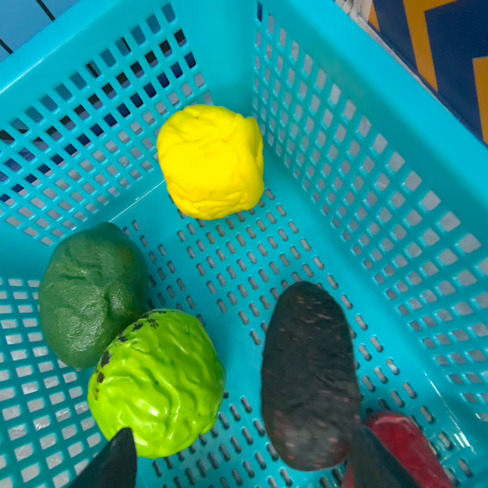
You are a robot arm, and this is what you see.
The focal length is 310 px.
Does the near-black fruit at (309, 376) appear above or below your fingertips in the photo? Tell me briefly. The near-black fruit at (309, 376) appears above the fingertips in the photo.
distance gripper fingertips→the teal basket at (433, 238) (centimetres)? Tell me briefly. Something like 11.5 cm.
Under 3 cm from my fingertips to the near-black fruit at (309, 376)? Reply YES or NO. NO
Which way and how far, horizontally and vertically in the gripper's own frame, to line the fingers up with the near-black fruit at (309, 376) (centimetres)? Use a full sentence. It's 3.0 cm to the right and 2.2 cm down in the gripper's frame.
